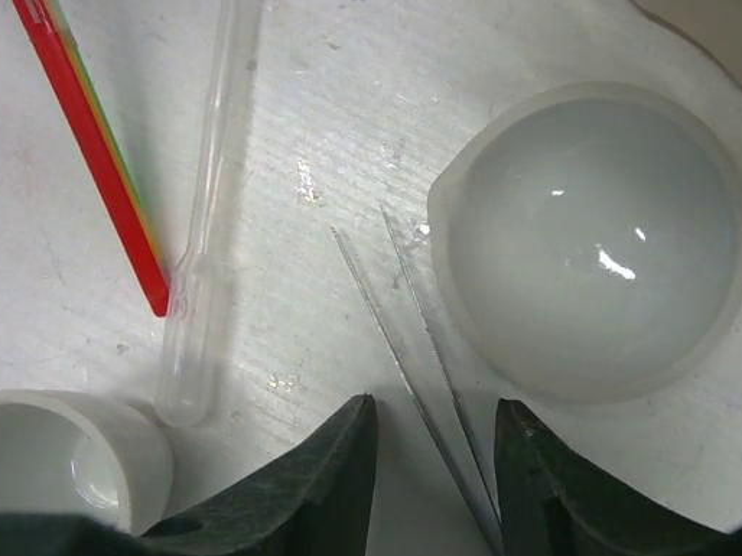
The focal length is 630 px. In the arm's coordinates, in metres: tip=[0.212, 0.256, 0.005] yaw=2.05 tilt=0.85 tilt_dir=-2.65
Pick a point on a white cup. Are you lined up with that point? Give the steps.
White cup: at (29, 451)
Going straight down, the gripper lands at: (434, 409)
Gap right in the picture ≈ -0.090 m
Gap up in the picture ≈ -0.008 m
Picture right, in the arm's axes = (cos(yaw), sin(yaw)) = (cos(2.05), sin(2.05)) = (-0.461, 0.887)
Picture up, in the arm's axes = (-sin(yaw), cos(yaw)) = (-0.887, -0.461)
Move = gap right × picture right + gap up × picture up = -0.090 × (-0.461, 0.887) + (-0.008) × (-0.887, -0.461) = (0.049, -0.076) m
Target = tip + move = (0.212, 0.256) + (0.049, -0.076) = (0.261, 0.180) m
Length of the move = √(0.049² + (-0.076)²) = 0.090 m
Lined up (within 0.02 m)? 0.090 ≥ 0.02, so no
